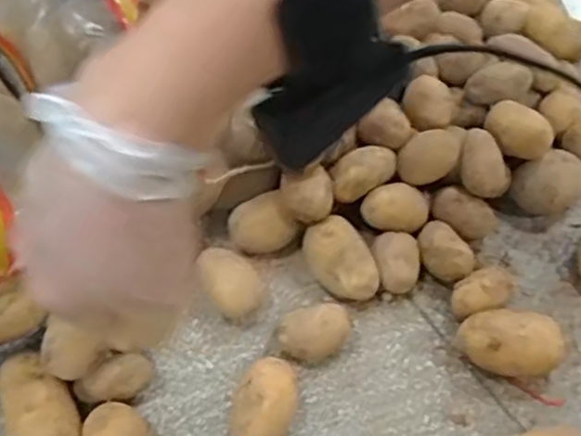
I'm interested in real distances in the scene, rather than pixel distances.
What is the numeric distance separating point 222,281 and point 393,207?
0.231 m

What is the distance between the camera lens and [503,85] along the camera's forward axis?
939mm

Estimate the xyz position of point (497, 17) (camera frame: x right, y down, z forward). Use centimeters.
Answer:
(31.9, -31.0, 104.1)

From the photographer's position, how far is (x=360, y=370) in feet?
2.543

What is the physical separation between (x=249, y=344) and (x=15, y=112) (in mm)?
382

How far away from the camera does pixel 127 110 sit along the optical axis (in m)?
0.227

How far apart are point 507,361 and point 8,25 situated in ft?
2.528

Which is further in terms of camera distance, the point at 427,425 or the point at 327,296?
the point at 327,296

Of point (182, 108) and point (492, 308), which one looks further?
point (492, 308)

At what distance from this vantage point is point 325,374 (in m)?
0.771

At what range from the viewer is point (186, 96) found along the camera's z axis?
0.231 meters

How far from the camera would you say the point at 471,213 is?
0.830 meters

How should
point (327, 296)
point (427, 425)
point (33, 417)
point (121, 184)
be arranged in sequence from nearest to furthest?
point (121, 184) → point (33, 417) → point (427, 425) → point (327, 296)

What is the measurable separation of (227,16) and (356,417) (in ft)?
1.947

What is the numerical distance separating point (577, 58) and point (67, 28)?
0.741 m

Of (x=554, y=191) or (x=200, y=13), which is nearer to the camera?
(x=200, y=13)

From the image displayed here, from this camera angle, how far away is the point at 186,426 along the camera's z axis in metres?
0.733

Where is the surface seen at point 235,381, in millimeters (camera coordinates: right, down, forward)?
(-62, 185, 763)

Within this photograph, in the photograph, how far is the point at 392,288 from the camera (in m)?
0.820

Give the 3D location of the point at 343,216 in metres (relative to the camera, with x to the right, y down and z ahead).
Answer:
(0.066, -0.002, 0.839)

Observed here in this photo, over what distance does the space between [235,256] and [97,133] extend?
23.02 inches

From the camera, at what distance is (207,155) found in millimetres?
244

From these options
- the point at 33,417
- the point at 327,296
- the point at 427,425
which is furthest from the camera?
the point at 327,296
